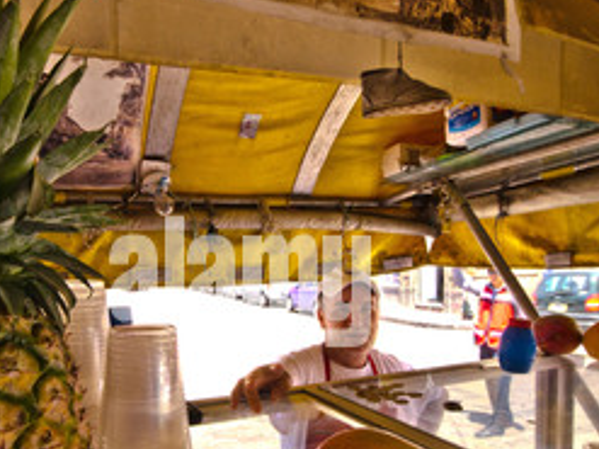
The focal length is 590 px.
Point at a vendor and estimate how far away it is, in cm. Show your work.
Position in the image: (333, 365)
Edge pixels: (272, 421), (379, 324)
Apparent size = √((379 - 272)² + (421 - 324)²) = 144 px
True size ≈ 41.4 cm
Depth = focal length · true size / apparent size = 590 · 41.4 / 144 = 169.6 cm
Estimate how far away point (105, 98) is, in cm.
122.4
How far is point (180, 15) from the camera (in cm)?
75.7
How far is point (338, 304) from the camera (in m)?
1.71
